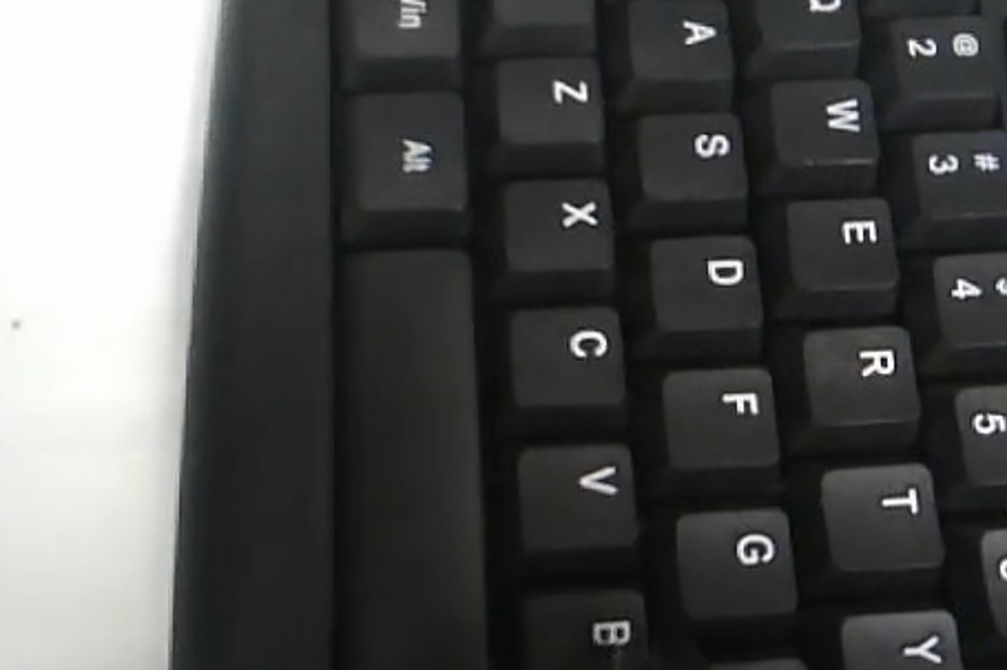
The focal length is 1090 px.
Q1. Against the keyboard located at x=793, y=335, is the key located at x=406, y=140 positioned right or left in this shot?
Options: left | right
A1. left

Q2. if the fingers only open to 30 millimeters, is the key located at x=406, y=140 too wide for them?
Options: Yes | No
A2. No

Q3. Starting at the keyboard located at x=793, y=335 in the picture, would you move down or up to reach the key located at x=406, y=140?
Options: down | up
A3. up

